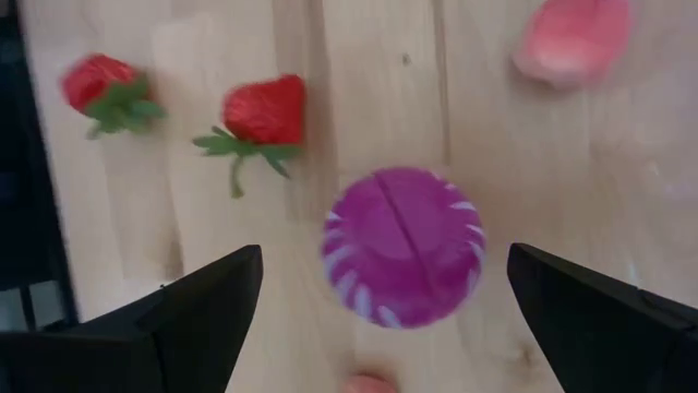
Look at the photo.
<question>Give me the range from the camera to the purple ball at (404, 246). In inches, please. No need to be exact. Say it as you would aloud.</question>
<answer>four inches</answer>
